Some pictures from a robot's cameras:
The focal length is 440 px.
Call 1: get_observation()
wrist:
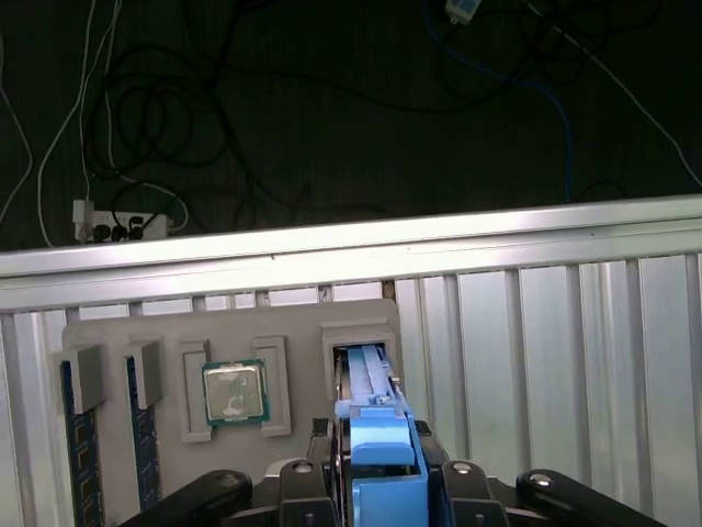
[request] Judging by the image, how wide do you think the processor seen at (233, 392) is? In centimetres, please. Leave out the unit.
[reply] 3.7
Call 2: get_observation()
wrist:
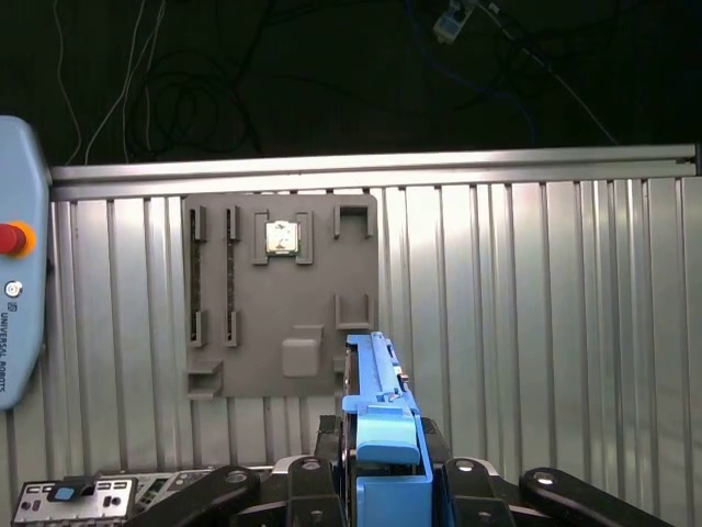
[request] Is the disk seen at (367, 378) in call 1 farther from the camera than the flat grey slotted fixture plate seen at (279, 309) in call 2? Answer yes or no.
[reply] No
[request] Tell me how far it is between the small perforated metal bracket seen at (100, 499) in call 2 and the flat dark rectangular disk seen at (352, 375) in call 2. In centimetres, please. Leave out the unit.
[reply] 28.4
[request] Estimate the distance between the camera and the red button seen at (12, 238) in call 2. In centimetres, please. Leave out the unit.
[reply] 41.0
